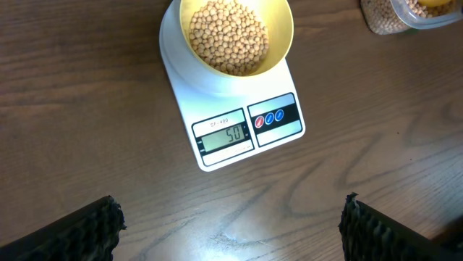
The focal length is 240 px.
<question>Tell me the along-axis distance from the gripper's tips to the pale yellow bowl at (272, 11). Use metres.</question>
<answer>0.23 m or so.</answer>
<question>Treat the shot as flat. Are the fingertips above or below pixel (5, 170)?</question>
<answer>In the shot, the fingertips are below pixel (5, 170).</answer>
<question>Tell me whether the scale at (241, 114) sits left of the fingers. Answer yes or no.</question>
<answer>No.</answer>
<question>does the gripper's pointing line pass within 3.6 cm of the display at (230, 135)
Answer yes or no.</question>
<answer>No.</answer>
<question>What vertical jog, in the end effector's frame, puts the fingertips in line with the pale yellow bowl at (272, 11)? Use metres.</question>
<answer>Go 0.08 m up.</answer>
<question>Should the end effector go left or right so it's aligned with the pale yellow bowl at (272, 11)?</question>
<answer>It's right for the pale yellow bowl at (272, 11).</answer>
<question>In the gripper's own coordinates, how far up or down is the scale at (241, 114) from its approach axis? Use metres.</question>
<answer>Move the gripper 0.04 m down.</answer>
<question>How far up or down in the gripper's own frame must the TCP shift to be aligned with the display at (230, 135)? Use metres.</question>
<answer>Go 0.06 m down.</answer>
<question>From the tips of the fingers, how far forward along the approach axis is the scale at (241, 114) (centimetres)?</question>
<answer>The scale at (241, 114): 20 cm.</answer>
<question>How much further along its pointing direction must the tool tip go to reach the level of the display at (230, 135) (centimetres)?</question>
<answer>19 cm in the pointing direction.</answer>
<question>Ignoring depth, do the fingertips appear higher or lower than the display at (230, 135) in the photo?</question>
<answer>In the photo, the fingertips appear lower than the display at (230, 135).</answer>
